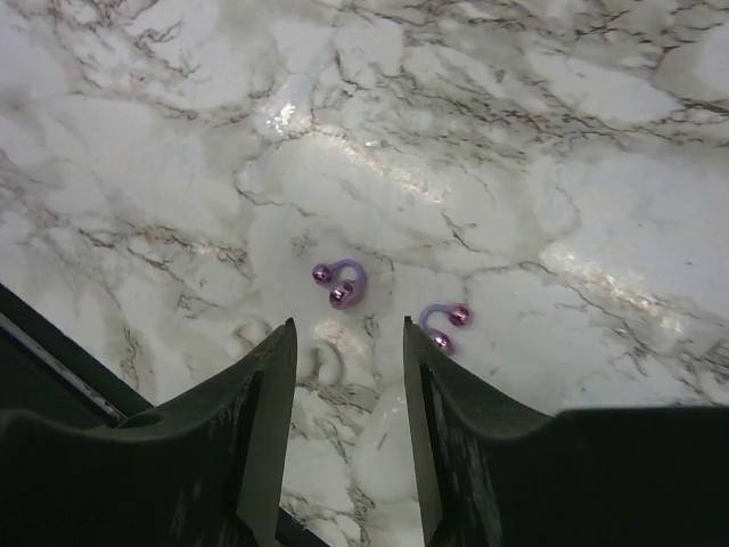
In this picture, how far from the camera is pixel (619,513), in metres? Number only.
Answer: 0.029
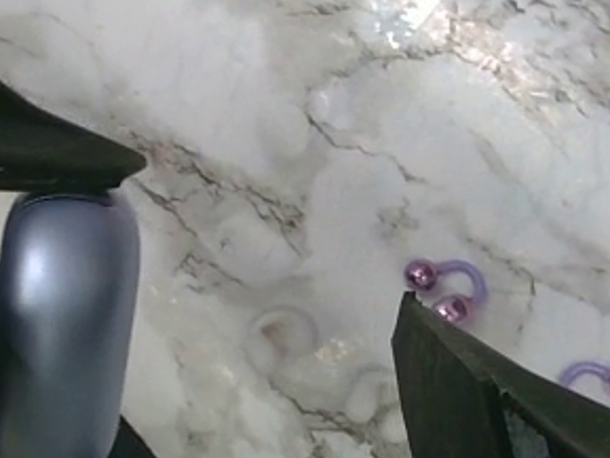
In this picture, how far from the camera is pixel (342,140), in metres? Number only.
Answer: 0.327
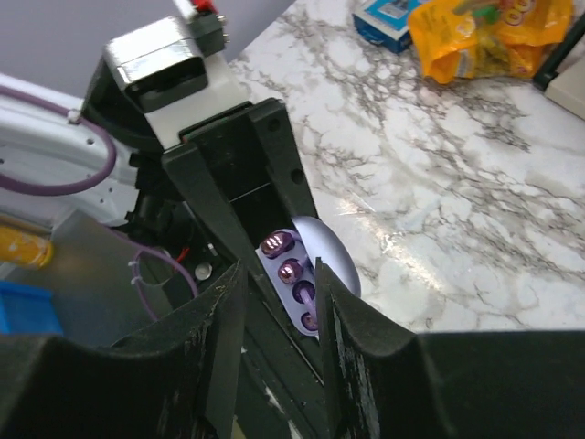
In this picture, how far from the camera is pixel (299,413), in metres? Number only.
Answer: 0.458
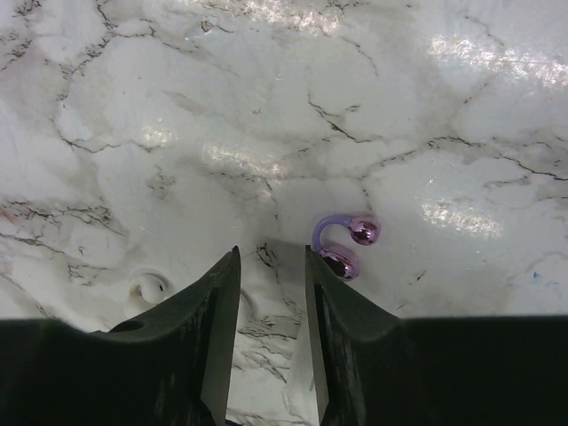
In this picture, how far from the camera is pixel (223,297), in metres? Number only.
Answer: 0.110
